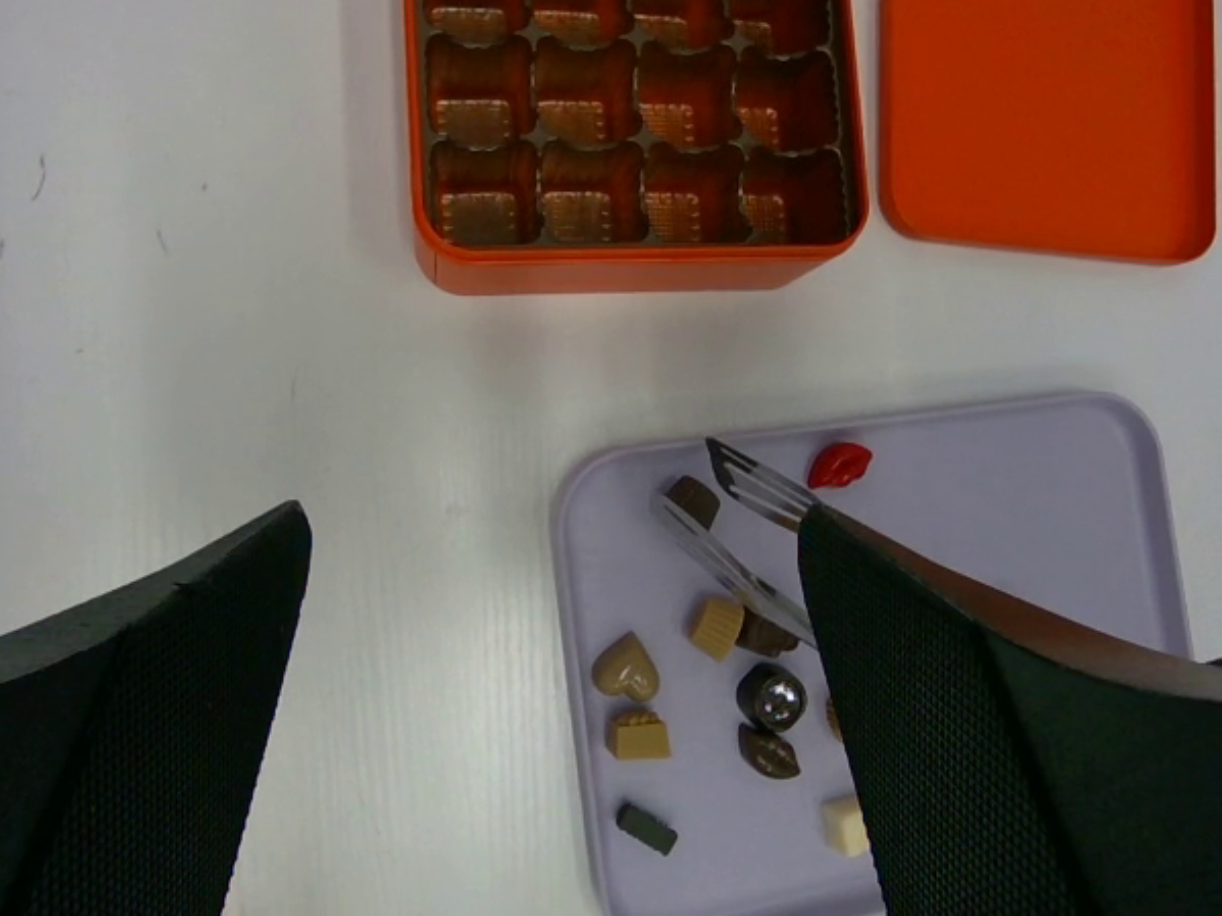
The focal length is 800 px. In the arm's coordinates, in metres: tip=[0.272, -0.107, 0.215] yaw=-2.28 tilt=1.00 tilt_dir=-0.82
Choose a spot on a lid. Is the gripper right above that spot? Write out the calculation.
Lid: at (1047, 64)
Spot straight below the gripper: (478, 525)
Offset right in the image ≈ 0.291 m
Offset up in the image ≈ 0.235 m
Image right, in the arm's axes = (cos(yaw), sin(yaw)) = (cos(-2.28), sin(-2.28)) = (-0.651, -0.759)
Image up, in the arm's axes = (-sin(yaw), cos(yaw)) = (0.759, -0.651)
Move = offset right × image right + offset up × image up = 0.291 × (-0.651, -0.759) + 0.235 × (0.759, -0.651) = (-0.011, -0.374) m
Goal = tip + move = (0.272, -0.107) + (-0.011, -0.374) = (0.261, -0.481) m
Distance to move = √((-0.011)² + (-0.374)²) = 0.374 m
Lined up (within 0.02 m)? 0.374 ≥ 0.02, so no
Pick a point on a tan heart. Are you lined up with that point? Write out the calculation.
Tan heart: at (625, 670)
Spot straight below the gripper: (478, 525)
Offset right in the image ≈ 0.063 m
Offset up in the image ≈ -0.062 m
Image right, in the arm's axes = (cos(yaw), sin(yaw)) = (cos(-2.28), sin(-2.28)) = (-0.651, -0.759)
Image up, in the arm's axes = (-sin(yaw), cos(yaw)) = (0.759, -0.651)
Move = offset right × image right + offset up × image up = 0.063 × (-0.651, -0.759) + (-0.062) × (0.759, -0.651) = (-0.088, -0.007) m
Goal = tip + move = (0.272, -0.107) + (-0.088, -0.007) = (0.184, -0.114) m
Distance to move = √((-0.088)² + (-0.007)²) = 0.088 m
Lined up (within 0.02 m)? 0.088 ≥ 0.02, so no
